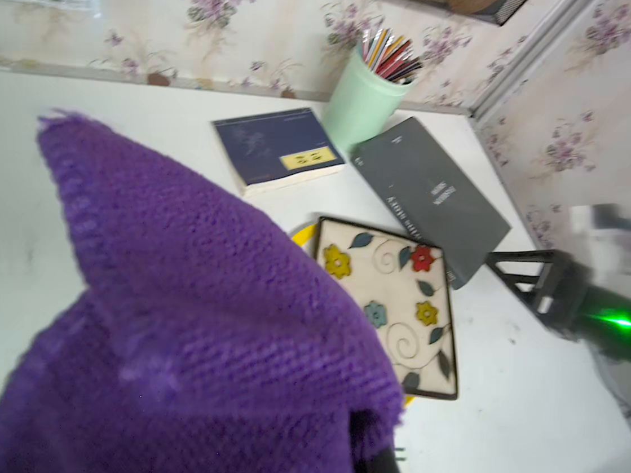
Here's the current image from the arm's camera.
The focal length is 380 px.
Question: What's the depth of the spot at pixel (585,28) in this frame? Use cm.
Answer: 69.4cm.

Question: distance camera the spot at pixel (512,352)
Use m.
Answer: The camera is 0.612m from the spot at pixel (512,352).

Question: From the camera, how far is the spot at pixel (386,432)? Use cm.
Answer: Close to 8.1cm.

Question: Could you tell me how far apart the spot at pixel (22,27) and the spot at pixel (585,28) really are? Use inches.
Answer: Somewhere around 37.9in.

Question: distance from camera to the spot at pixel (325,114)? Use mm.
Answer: About 665mm from the camera.

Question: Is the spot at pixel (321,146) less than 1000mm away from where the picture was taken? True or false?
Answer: True.

